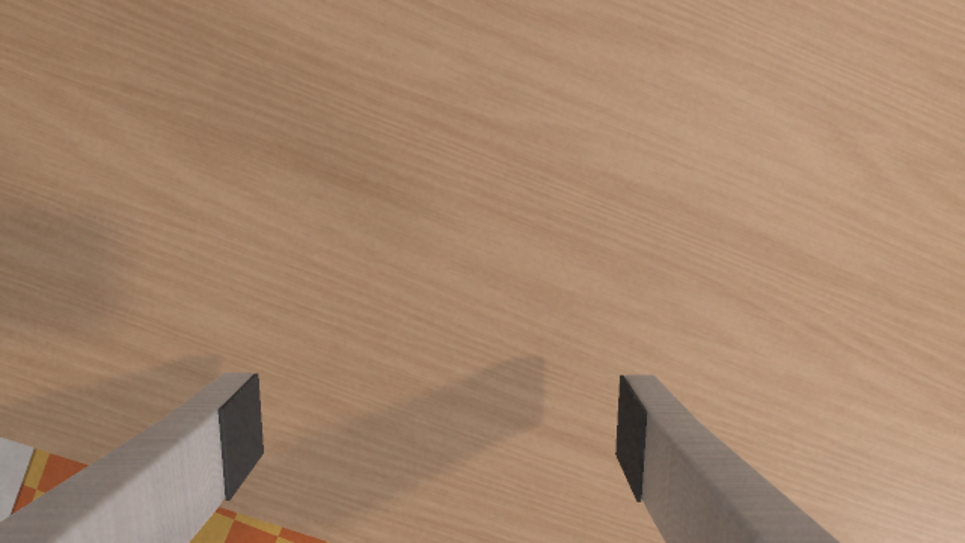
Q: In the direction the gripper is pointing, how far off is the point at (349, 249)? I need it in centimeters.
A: 4.0 centimeters
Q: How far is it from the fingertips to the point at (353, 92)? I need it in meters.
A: 0.099 meters
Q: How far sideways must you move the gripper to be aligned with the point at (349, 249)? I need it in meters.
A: 0.031 meters left
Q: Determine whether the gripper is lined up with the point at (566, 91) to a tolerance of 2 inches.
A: no
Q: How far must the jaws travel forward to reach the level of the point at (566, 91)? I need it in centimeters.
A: 4.2 centimeters
